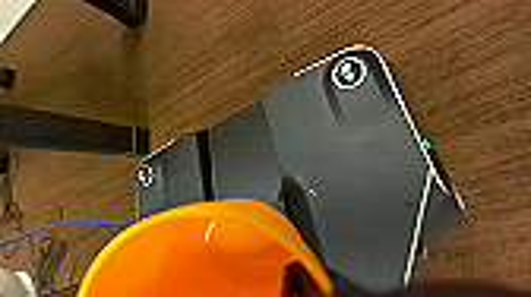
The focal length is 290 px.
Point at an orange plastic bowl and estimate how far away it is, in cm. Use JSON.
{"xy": [229, 266], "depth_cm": 16.3}
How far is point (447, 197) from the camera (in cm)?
40.1
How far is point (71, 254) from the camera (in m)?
1.177
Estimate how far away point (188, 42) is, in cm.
97.4
